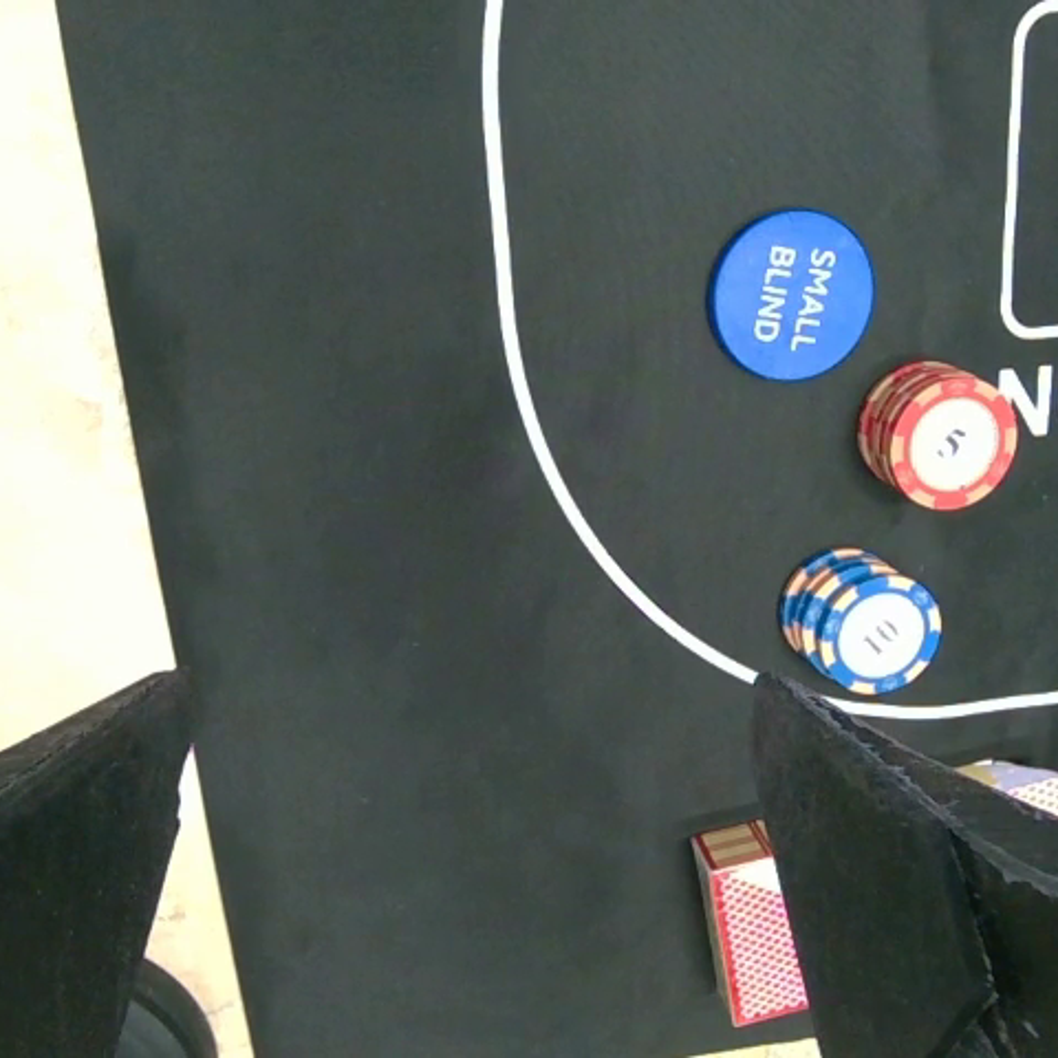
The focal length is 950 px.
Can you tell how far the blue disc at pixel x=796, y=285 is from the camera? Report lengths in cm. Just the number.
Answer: 27.4
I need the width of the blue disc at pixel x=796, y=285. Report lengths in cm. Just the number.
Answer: 4.9
